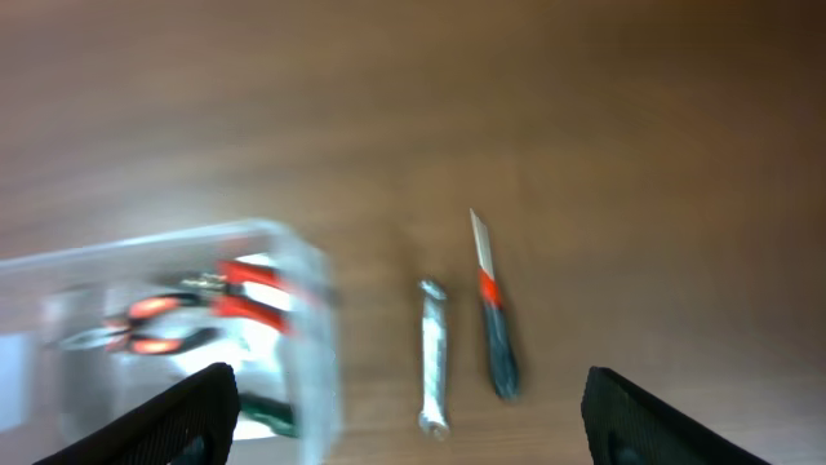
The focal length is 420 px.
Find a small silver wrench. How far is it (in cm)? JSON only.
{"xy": [434, 323], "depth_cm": 35.0}
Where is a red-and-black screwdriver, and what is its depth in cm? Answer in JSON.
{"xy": [500, 350], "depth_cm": 34.0}
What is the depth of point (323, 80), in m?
0.393
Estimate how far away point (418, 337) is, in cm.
35.2
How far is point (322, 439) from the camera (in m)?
0.354
